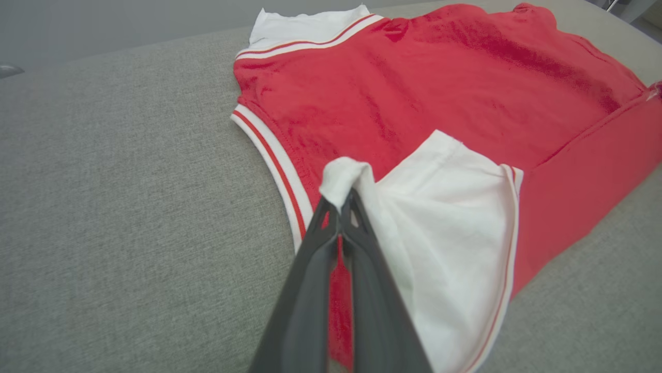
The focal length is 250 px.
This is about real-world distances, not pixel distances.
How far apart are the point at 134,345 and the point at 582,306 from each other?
253 mm

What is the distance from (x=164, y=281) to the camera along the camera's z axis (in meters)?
0.134

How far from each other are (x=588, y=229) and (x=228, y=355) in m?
0.242

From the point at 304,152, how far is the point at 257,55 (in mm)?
117

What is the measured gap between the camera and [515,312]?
14.2 cm

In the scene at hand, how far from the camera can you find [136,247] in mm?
142

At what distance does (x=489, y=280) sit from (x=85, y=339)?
0.210 m

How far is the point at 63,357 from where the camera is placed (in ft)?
0.369

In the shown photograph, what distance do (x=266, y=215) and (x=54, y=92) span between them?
23.2 cm

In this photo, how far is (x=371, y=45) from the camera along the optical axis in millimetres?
249

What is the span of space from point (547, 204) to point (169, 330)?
24.5 cm

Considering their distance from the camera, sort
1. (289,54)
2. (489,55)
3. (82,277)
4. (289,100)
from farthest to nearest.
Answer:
(489,55)
(289,54)
(289,100)
(82,277)

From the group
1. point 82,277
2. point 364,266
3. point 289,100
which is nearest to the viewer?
point 364,266

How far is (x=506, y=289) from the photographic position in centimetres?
13.2

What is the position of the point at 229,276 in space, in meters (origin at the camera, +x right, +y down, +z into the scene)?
(-0.056, 0.055, 0.138)

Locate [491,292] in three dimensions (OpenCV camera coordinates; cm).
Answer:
(8.4, 6.1, 13.0)

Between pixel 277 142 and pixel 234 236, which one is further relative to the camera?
pixel 277 142

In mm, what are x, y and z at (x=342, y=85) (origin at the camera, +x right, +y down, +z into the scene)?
(10, -80, 220)

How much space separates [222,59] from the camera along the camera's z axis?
240 mm

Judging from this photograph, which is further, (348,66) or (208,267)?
(348,66)

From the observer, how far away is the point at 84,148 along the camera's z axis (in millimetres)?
175

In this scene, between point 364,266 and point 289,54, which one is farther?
point 289,54

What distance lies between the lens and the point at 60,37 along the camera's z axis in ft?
1.335
